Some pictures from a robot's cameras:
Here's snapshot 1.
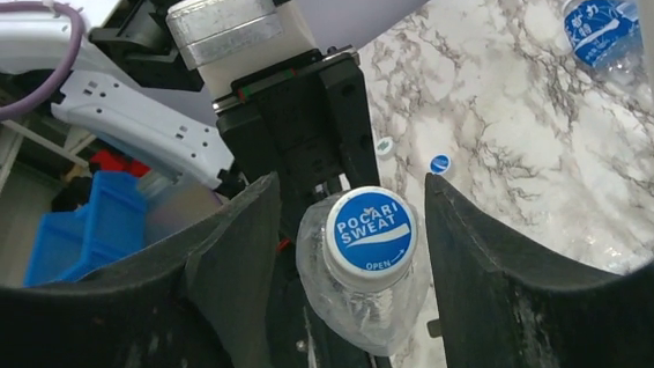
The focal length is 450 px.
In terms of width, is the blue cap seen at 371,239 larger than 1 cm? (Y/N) Y.
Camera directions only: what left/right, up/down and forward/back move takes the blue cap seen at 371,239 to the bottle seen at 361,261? Left by 0.3 cm, then down by 0.6 cm, then back by 0.2 cm.
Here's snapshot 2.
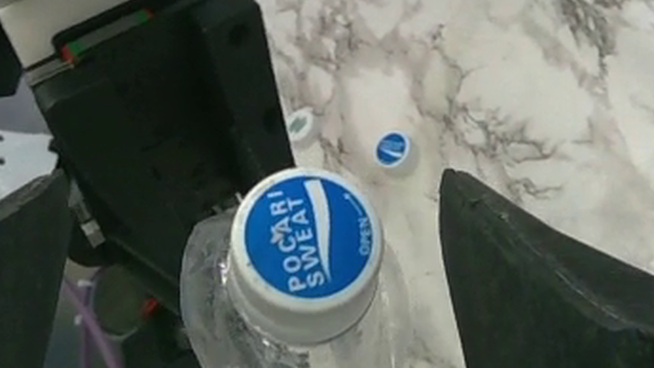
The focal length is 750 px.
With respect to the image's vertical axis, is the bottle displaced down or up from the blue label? Down.
